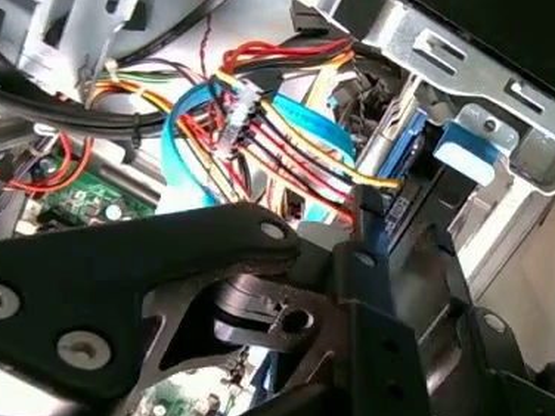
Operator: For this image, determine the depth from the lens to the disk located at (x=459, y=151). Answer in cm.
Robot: 15.3
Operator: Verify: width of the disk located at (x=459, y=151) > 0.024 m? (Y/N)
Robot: N
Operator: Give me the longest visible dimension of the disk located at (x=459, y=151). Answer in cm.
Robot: 1.6
